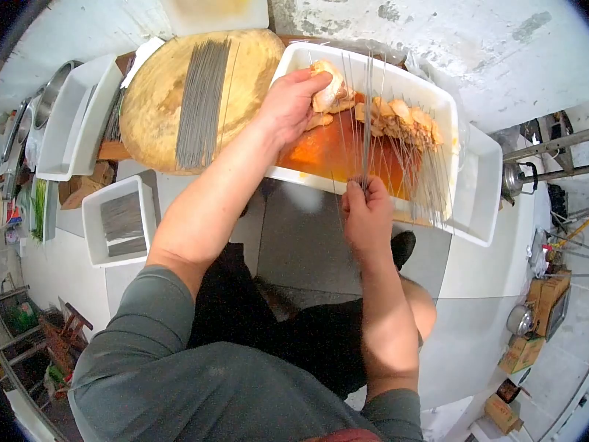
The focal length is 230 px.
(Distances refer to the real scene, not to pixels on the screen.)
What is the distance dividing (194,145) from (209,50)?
0.28 metres

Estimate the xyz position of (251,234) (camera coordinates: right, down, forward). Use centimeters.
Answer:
(-15.2, 4.8, 80.1)

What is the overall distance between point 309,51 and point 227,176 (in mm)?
348

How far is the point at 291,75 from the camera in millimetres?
273

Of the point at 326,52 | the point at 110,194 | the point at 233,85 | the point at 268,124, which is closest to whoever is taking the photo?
the point at 268,124

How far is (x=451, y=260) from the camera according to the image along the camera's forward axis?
2.642 ft

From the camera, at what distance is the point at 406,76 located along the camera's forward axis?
0.39 meters

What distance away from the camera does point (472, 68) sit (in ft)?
1.29

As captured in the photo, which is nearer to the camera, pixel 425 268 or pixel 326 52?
pixel 326 52

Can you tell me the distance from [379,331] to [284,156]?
0.41 metres

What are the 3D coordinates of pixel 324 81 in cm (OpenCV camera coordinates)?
(3.7, -18.3, 25.5)

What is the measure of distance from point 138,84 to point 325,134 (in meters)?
0.54

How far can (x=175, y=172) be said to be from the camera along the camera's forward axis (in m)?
0.43

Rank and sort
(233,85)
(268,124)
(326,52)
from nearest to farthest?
(268,124)
(326,52)
(233,85)

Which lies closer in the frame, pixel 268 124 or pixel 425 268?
pixel 268 124

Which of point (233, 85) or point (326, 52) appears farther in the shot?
point (233, 85)

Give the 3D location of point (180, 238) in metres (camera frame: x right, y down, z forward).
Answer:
(-0.142, 0.021, 0.257)

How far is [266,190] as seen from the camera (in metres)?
0.81

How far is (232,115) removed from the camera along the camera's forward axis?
1.409 feet

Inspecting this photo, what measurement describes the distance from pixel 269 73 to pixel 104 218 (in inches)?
33.72

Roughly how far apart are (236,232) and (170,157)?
424mm

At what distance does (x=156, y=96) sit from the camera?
430 millimetres

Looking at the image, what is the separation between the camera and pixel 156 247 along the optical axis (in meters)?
0.25
